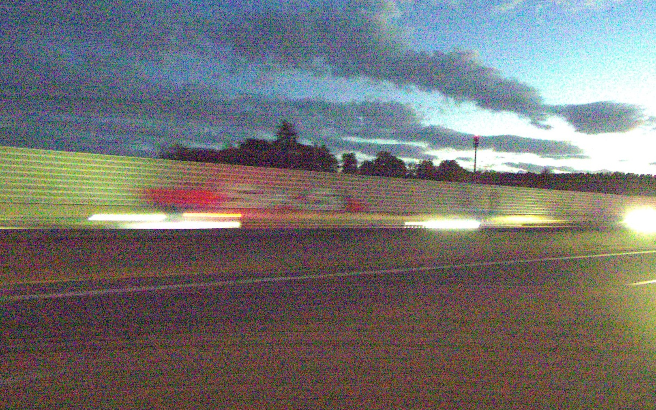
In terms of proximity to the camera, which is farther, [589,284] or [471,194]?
[471,194]

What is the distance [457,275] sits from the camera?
31.4ft

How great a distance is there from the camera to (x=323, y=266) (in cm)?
1038

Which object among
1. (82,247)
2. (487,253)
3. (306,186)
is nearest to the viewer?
(82,247)

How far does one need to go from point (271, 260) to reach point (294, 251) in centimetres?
72

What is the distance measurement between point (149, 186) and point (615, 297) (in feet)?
83.6

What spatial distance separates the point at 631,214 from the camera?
205ft

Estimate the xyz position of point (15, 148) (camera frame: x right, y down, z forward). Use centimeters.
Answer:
(-1767, -305, 2247)

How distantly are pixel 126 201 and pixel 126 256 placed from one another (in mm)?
19435

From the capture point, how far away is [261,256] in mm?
9665

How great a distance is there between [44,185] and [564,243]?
2731cm

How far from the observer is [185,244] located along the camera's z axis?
8.80m

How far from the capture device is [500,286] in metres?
8.23

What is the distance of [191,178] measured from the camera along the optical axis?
2749 cm

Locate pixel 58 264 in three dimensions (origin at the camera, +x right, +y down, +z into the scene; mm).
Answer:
(-5149, 1091, 7559)

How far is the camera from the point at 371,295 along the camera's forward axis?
702cm

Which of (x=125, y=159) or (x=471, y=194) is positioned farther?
(x=471, y=194)

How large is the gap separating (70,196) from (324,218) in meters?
17.7

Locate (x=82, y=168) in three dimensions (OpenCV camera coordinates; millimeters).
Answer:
(-14958, -2132, 24170)

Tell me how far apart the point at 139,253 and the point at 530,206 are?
160 feet

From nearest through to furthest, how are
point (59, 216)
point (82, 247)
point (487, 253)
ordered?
point (82, 247), point (487, 253), point (59, 216)

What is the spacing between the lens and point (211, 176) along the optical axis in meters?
28.2

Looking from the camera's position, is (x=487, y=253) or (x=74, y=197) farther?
(x=74, y=197)
